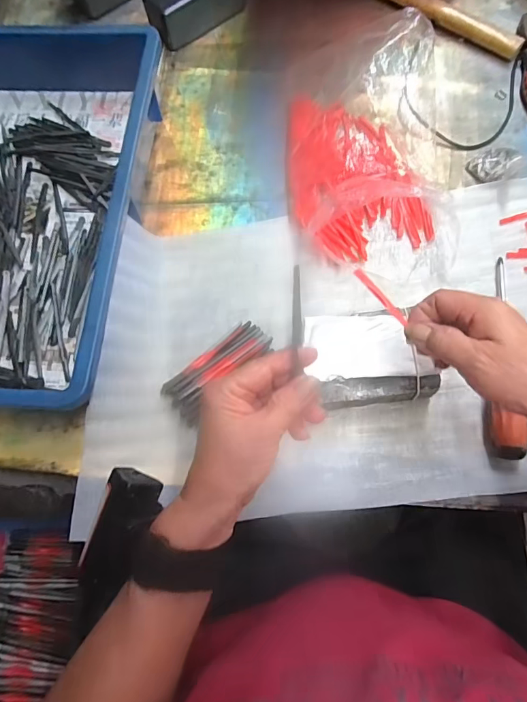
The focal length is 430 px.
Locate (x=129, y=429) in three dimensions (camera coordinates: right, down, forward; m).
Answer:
(-0.124, 0.072, 0.399)

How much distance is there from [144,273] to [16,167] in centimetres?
22.3

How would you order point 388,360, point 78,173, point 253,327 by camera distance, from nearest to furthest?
1. point 388,360
2. point 253,327
3. point 78,173

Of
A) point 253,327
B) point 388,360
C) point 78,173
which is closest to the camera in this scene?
point 388,360

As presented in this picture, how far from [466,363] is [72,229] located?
423 millimetres

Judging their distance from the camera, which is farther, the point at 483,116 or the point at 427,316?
the point at 483,116

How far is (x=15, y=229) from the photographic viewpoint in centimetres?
47.9

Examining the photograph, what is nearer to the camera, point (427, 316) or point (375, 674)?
point (375, 674)

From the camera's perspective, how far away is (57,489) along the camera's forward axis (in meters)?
0.42

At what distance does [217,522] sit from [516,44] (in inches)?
25.65

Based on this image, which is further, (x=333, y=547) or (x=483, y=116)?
(x=483, y=116)

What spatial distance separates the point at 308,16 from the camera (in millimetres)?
602

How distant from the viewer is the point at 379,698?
210 millimetres

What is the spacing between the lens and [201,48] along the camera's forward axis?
56.5 centimetres

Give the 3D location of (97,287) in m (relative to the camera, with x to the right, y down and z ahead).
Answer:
(-0.143, -0.055, 0.373)

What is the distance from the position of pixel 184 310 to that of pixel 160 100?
289mm

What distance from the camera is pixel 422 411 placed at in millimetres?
394

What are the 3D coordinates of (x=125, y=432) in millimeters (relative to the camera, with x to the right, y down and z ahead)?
(-126, 74, 397)

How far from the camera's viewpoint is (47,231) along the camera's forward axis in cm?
48.0

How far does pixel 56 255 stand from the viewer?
1.525 ft

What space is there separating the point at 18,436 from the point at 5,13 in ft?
1.95

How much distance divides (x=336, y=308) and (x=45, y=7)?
0.59 m

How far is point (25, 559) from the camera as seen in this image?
541mm
